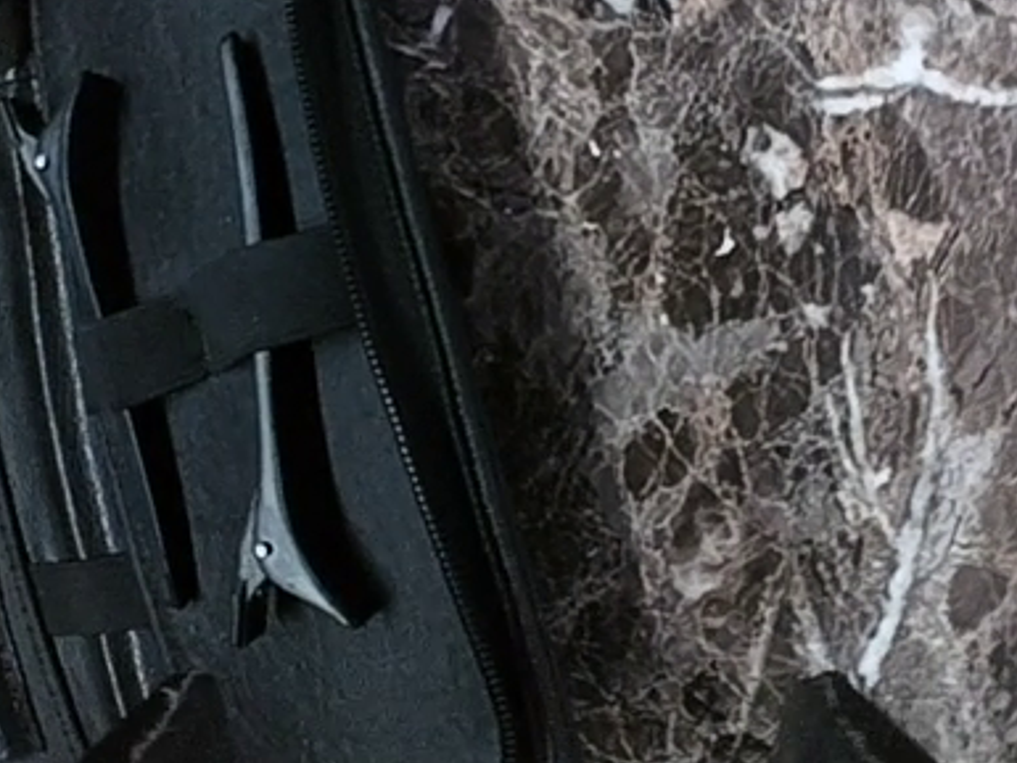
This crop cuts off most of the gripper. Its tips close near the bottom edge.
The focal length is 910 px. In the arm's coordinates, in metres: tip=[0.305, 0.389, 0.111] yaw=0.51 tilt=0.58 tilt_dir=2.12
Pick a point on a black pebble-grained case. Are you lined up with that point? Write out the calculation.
Black pebble-grained case: pixel (151, 114)
Where the gripper would land: (514, 616)
Error right in the picture: about -0.077 m
Error up in the picture: about 0.096 m
Picture right, in the arm's axes = (cos(yaw), sin(yaw)) = (cos(0.51), sin(0.51)) = (0.873, 0.488)
Picture up, in the arm's axes = (-sin(yaw), cos(yaw)) = (-0.488, 0.873)
Move = error right * picture right + error up * picture up = -0.077 * (0.873, 0.488) + 0.096 * (-0.488, 0.873) = (-0.114, 0.046) m
New position = tip + move = (0.305, 0.389) + (-0.114, 0.046) = (0.191, 0.435) m
Length of the move = sqrt((-0.114)^2 + 0.046^2) = 0.123 m
Lined up (within 0.02 m)? 0.123 >= 0.02, so no
